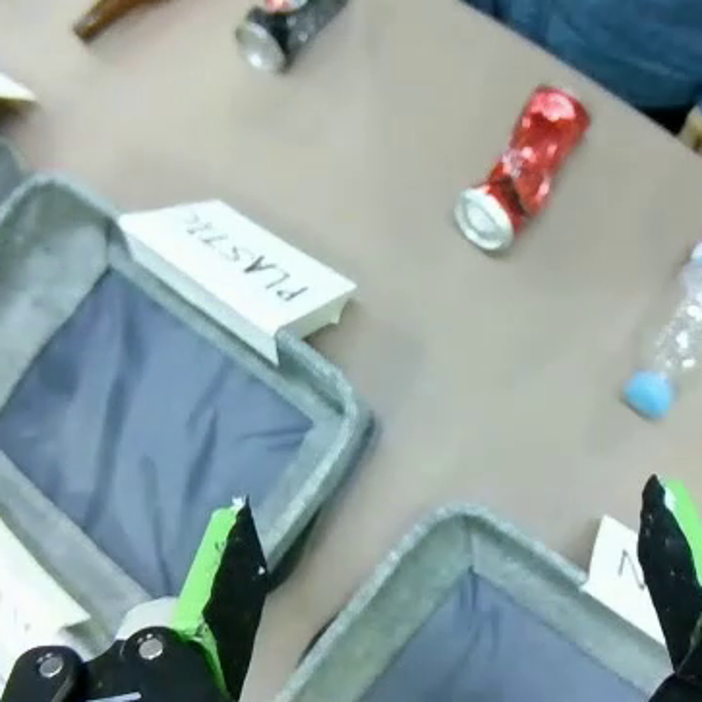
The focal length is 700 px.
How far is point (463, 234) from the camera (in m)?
0.508
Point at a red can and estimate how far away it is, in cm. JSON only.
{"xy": [523, 163], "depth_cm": 48.7}
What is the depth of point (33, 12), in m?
0.545
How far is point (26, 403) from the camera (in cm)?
44.2
